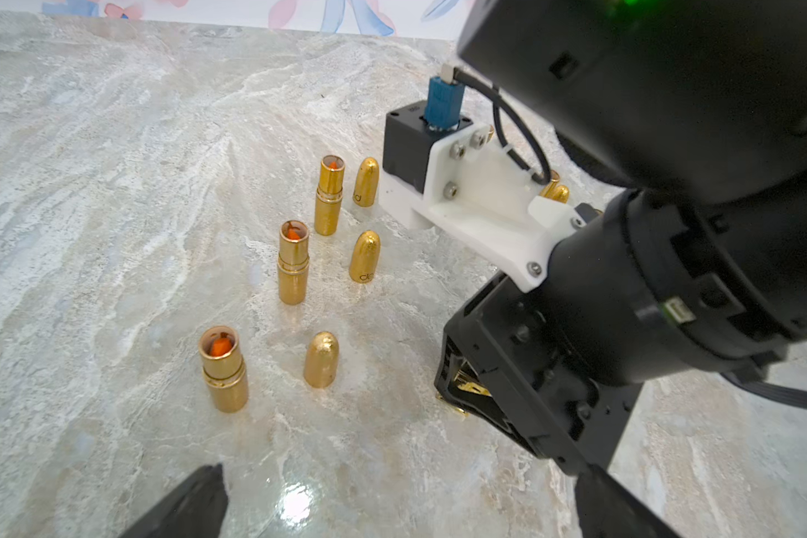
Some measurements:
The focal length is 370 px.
With 150 mm more along my pointing direction, would I still be short of the bullet-shaped gold cap? Answer yes or no.
No.
How far to the left or right of where the gripper is pointing is the bullet-shaped gold cap?
45 mm left.
